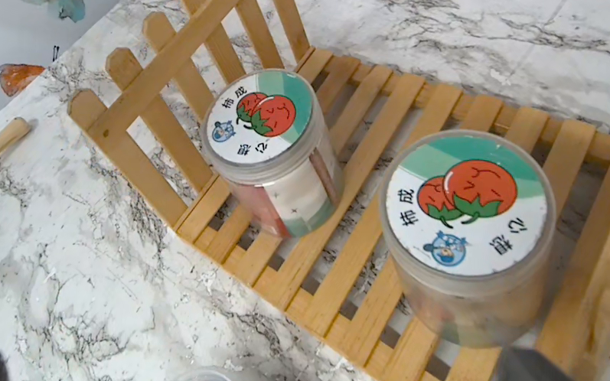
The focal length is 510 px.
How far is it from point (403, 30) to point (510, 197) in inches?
10.45

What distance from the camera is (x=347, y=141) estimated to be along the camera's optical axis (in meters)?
0.43

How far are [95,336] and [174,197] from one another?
12.2 centimetres

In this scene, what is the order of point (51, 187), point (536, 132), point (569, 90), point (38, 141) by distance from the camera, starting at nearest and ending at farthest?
point (536, 132) < point (569, 90) < point (51, 187) < point (38, 141)

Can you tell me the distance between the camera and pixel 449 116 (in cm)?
41.5

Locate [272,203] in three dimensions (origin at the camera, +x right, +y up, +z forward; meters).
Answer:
(-0.024, -0.006, 0.359)

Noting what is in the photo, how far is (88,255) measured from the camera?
465mm

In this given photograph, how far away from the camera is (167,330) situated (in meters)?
0.41

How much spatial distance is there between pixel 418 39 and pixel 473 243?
0.882 ft

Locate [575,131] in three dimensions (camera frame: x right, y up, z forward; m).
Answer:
(0.184, 0.042, 0.380)

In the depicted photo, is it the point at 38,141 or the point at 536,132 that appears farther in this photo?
the point at 38,141

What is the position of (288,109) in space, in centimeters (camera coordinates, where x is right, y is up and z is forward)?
(-1.2, 5.3, 34.2)

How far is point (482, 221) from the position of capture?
27.2 cm

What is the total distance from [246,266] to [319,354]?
0.07m

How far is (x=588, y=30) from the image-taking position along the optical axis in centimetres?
43.9

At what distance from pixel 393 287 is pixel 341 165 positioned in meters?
0.11

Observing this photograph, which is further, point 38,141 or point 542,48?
point 38,141

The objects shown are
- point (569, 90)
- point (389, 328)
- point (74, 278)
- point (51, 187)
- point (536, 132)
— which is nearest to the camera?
point (389, 328)

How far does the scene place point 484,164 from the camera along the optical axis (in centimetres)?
28.6

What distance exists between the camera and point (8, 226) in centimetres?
51.1

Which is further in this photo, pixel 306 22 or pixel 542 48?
pixel 306 22

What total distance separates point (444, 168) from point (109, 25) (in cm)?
52.8

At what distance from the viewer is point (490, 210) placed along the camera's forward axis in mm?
273
